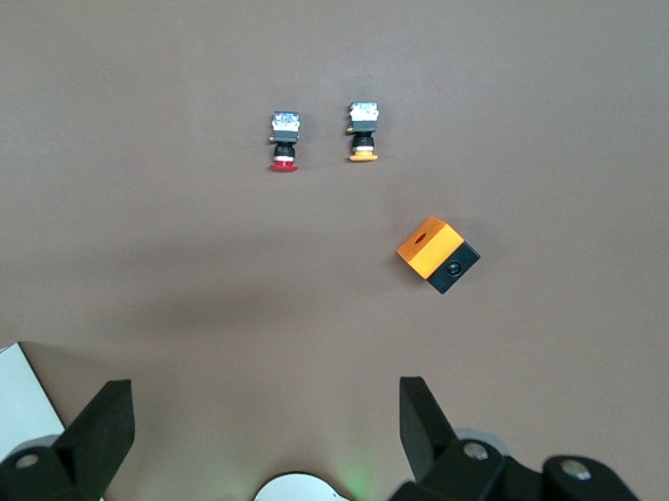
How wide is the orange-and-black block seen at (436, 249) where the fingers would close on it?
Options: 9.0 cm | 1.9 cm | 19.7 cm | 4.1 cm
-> 9.0 cm
